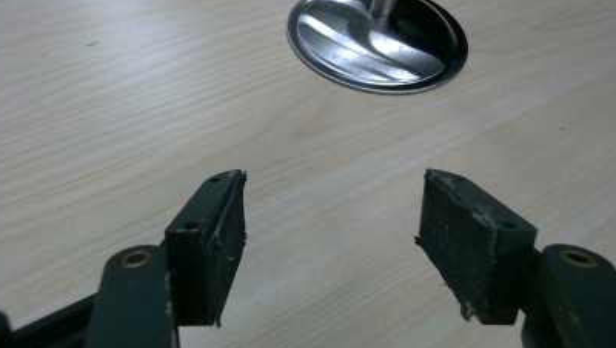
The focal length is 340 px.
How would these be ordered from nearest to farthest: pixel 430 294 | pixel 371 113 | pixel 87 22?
pixel 430 294, pixel 371 113, pixel 87 22

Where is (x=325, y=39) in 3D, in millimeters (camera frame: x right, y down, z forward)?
(14, -109, 268)

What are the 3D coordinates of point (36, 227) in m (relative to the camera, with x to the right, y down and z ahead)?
(-0.141, 0.028, 0.172)

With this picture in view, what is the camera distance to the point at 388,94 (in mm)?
245

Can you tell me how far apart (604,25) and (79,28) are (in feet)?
1.541

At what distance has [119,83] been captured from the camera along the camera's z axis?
230mm

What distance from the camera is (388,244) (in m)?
0.182

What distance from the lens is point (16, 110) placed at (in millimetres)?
211

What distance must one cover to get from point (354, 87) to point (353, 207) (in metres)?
0.098

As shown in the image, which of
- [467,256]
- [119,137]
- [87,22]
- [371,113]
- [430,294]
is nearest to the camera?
[467,256]

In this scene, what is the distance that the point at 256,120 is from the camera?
22.1cm

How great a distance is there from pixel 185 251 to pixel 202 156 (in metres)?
0.143

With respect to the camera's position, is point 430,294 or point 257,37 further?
point 257,37

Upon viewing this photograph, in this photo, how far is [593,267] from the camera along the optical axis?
0.061 m

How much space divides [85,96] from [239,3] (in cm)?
15.0

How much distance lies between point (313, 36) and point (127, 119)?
15.4cm

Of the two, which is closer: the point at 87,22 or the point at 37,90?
the point at 37,90

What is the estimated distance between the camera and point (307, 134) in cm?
21.8

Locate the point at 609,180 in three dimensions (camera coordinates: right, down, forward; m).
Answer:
(0.197, 0.005, 0.217)

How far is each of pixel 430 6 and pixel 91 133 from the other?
0.290 metres

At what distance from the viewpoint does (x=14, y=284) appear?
0.513 feet

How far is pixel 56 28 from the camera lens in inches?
10.09
